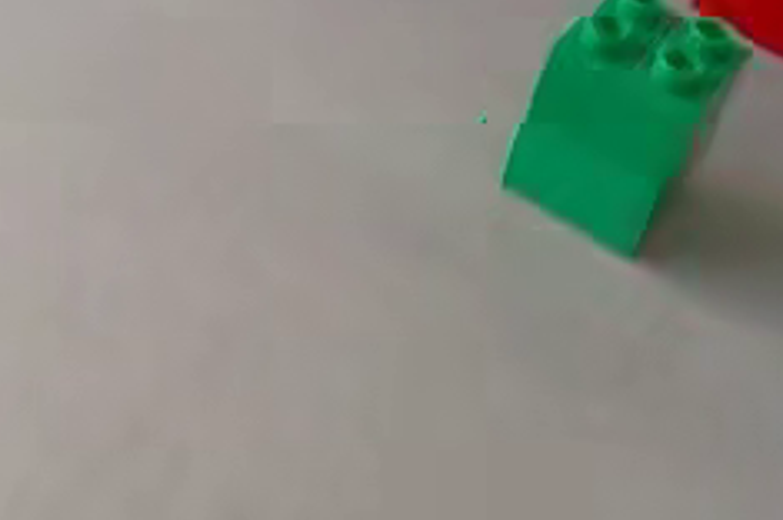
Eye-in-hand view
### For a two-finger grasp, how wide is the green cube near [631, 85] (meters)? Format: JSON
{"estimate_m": 0.03}

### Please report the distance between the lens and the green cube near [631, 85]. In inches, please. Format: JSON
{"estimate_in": 10}

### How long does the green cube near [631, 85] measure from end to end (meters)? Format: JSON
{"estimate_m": 0.05}

